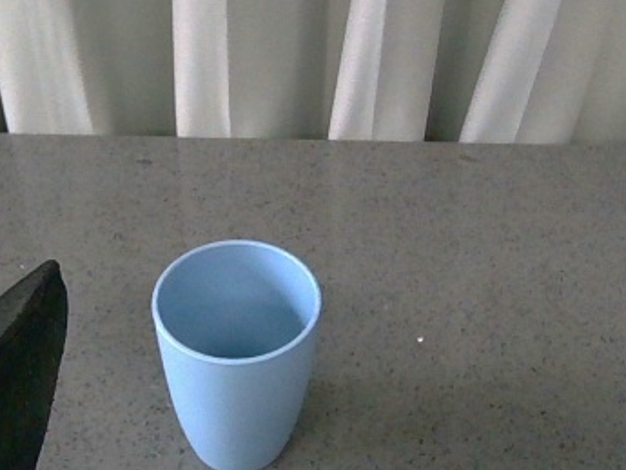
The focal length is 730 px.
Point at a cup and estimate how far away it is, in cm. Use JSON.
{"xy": [234, 302], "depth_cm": 38.9}
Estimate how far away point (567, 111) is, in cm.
64.5
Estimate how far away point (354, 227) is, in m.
0.550
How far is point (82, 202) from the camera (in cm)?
56.9
